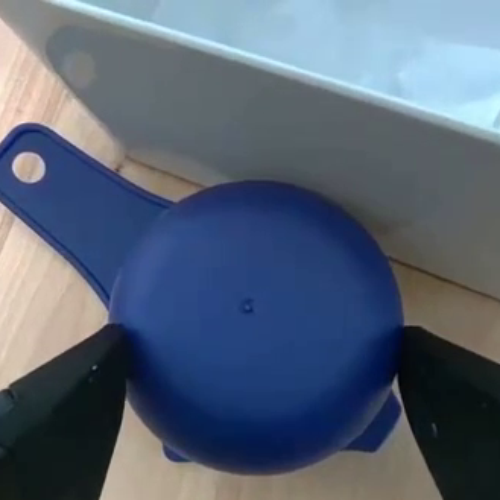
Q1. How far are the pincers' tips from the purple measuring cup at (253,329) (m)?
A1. about 0.014 m

